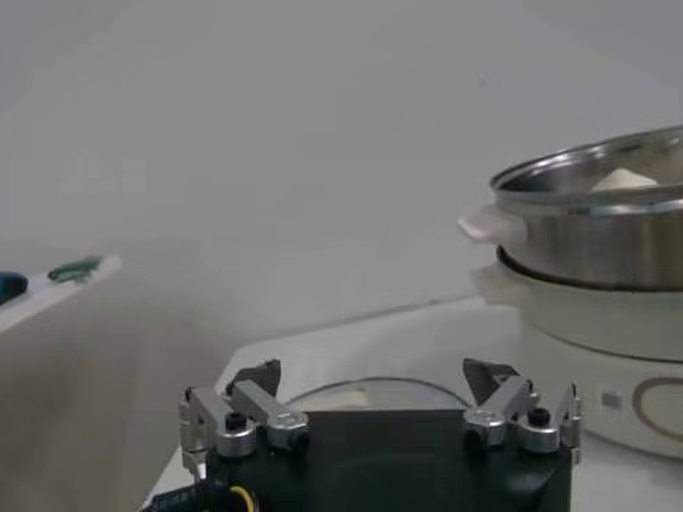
How far does the steamer at 651,223 lie from the point of view of this shot?
~289 mm.
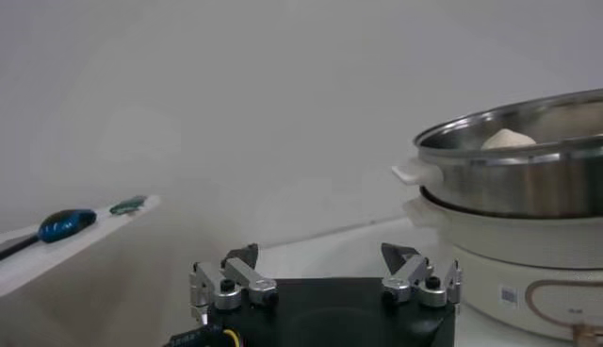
How far does the surface at 141,60 lie from the point of view of this shot?
~653 mm.
